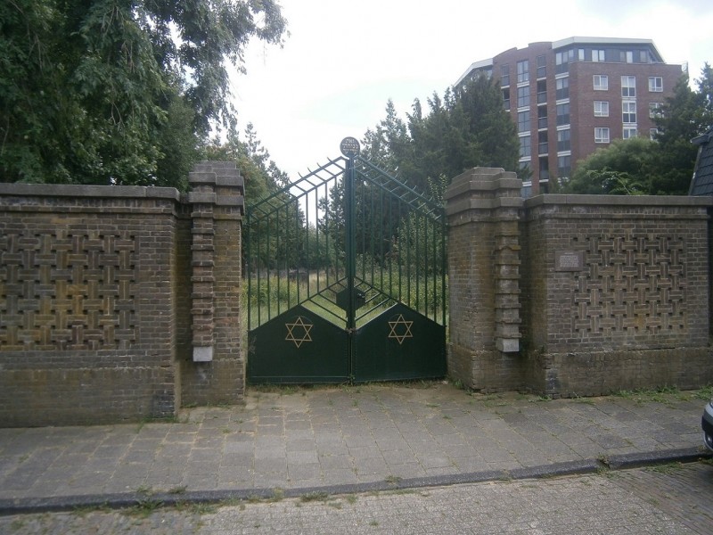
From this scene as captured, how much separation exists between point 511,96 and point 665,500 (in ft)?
181

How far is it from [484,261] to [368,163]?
2.25 metres

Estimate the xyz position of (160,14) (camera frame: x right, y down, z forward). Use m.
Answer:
(-4.30, -5.55, 12.12)

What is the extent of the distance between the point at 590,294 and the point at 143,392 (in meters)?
5.91

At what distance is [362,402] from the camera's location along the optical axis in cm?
737

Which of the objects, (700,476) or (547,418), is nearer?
(700,476)

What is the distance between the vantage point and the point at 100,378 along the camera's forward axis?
643cm

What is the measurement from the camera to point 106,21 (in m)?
8.47

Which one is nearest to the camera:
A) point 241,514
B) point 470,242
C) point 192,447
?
point 241,514

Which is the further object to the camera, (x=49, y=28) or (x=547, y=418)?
(x=49, y=28)

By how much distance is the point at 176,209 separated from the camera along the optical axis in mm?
7086

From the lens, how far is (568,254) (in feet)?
24.4

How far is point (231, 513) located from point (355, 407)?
2903 millimetres

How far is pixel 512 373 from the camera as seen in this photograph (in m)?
7.78

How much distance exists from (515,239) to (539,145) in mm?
50054

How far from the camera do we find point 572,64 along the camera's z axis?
166 ft

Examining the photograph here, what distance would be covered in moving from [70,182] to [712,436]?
11.3 metres

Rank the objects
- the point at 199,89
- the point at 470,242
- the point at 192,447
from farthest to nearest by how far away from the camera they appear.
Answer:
1. the point at 199,89
2. the point at 470,242
3. the point at 192,447

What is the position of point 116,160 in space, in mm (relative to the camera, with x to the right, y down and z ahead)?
(-5528, -2472, 12703)

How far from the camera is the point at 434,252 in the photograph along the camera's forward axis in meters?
8.42

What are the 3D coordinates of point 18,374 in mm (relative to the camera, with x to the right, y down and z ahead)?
(-3849, 1222, 6281)

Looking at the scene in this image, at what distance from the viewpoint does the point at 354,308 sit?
8.09m

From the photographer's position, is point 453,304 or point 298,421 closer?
point 298,421
